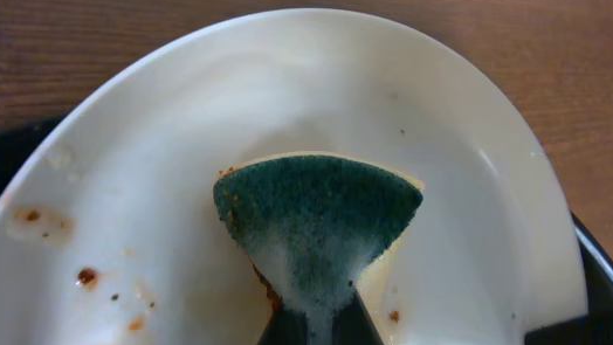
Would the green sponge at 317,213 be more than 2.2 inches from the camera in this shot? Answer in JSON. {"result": true}
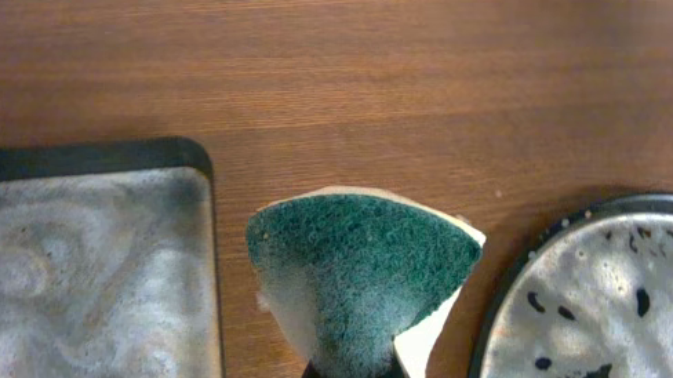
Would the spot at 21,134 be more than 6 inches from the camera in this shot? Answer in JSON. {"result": true}
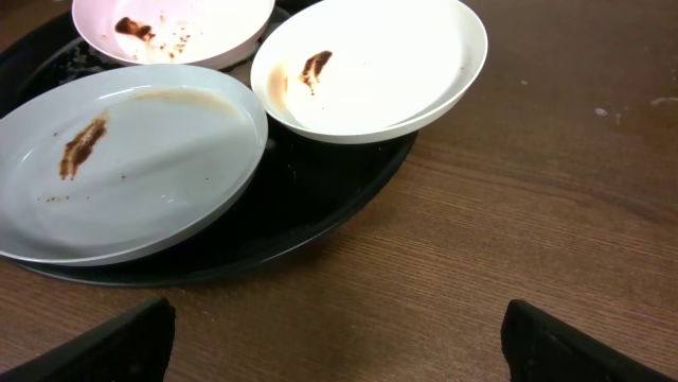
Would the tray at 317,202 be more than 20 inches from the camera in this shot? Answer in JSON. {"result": false}
